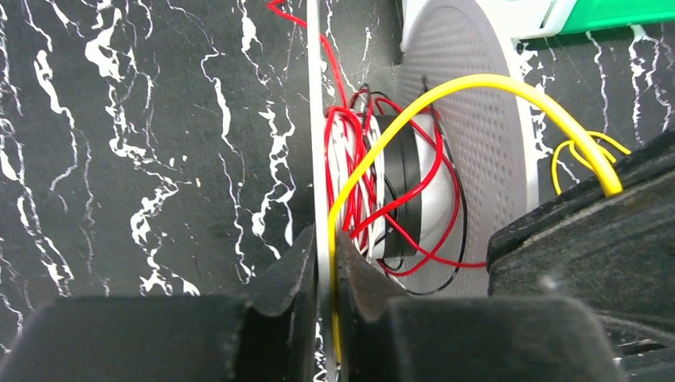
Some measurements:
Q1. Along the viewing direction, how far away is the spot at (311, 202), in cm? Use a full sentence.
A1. Along the camera's viewing axis, the spot at (311, 202) is 30.1 centimetres out.

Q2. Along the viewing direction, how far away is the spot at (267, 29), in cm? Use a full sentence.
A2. Along the camera's viewing axis, the spot at (267, 29) is 28.6 centimetres out.

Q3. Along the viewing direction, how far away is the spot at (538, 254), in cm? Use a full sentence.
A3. Along the camera's viewing axis, the spot at (538, 254) is 7.5 centimetres out.

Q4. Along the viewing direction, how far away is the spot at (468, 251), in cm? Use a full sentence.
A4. Along the camera's viewing axis, the spot at (468, 251) is 14.8 centimetres out.

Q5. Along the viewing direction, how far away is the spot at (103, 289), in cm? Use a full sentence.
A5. Along the camera's viewing axis, the spot at (103, 289) is 31.1 centimetres out.

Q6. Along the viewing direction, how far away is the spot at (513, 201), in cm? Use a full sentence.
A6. Along the camera's viewing axis, the spot at (513, 201) is 11.1 centimetres out.

